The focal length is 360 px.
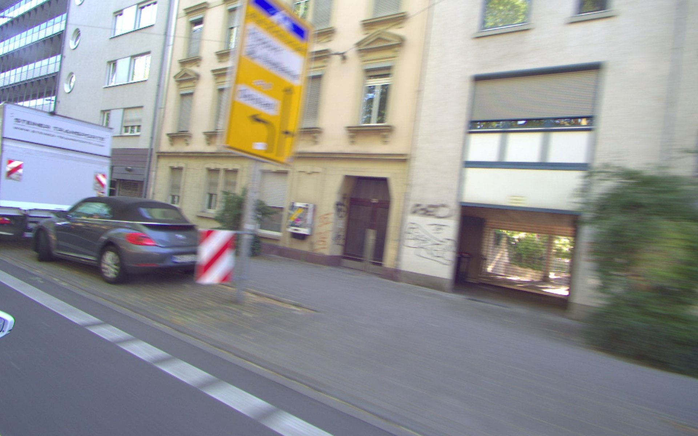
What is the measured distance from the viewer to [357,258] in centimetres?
1225

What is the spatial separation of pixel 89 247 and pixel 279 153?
399 cm

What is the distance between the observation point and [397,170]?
35.6 ft

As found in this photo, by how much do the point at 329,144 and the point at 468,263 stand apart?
21.5ft

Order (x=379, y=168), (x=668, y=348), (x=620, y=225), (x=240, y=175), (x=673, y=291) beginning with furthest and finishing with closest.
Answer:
(x=240, y=175) → (x=379, y=168) → (x=673, y=291) → (x=620, y=225) → (x=668, y=348)

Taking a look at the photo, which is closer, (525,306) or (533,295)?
(525,306)

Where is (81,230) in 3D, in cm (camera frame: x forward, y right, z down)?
(675, -507, 5)

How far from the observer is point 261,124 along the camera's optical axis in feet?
18.6

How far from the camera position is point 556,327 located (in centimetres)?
717

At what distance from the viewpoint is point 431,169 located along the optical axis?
1025cm

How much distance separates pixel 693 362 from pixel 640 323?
74 cm

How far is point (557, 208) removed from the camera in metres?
8.64

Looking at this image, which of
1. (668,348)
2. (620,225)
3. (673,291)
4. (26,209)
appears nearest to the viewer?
(668,348)

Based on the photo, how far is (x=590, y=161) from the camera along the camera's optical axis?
8.32 metres

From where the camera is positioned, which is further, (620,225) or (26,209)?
(26,209)

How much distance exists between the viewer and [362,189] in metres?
13.2

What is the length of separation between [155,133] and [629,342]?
19.4m

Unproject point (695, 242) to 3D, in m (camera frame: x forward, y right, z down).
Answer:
(5.52, 5.30, 0.22)

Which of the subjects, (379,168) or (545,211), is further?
(379,168)

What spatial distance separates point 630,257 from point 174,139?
17495 millimetres

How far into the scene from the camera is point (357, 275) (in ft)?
35.7

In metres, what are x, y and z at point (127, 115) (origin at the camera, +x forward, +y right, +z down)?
(19.24, -11.96, -5.81)

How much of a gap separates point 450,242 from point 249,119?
6.45 meters
